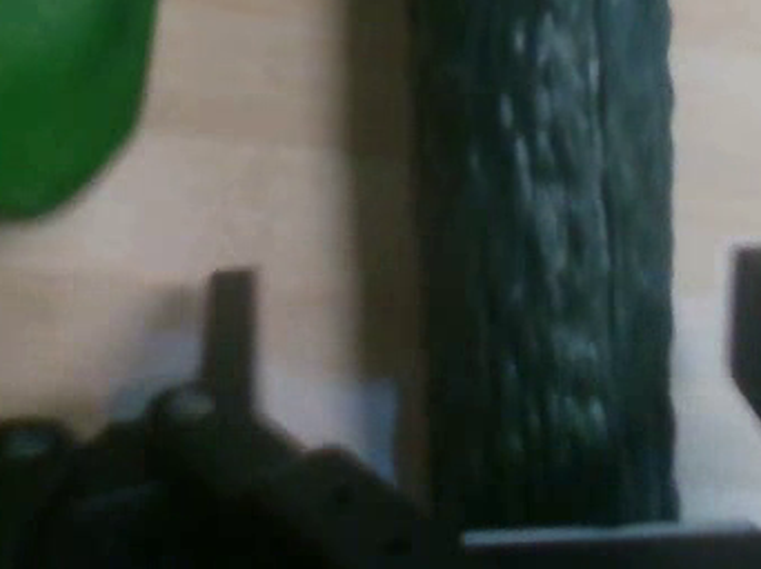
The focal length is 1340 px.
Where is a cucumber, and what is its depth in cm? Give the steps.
Location: (541, 21)
Opposite edges: (415, 43), (666, 42)
Size in the image = √((666 − 415)² + (43 − 42)²) = 251 px
True size ≈ 3.2 cm
Distance = focal length × true size / size in the image = 1340 × 3.2 / 251 = 17.1 cm
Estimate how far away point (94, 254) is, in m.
0.19
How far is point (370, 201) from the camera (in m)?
0.20
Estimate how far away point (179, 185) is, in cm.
19.6
